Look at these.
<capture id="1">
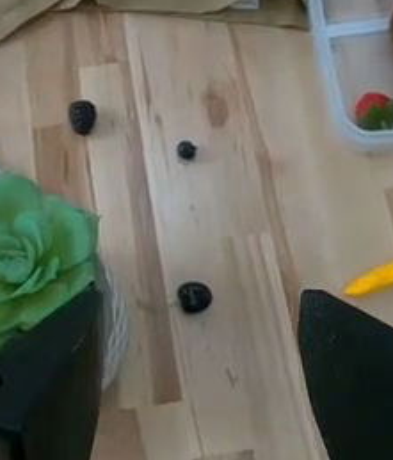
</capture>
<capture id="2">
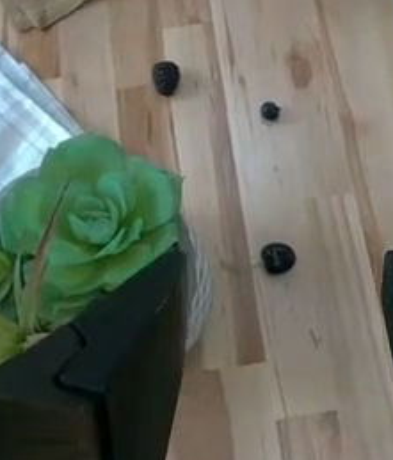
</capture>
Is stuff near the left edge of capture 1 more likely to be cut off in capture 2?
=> no
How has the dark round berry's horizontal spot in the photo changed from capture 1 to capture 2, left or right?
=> right
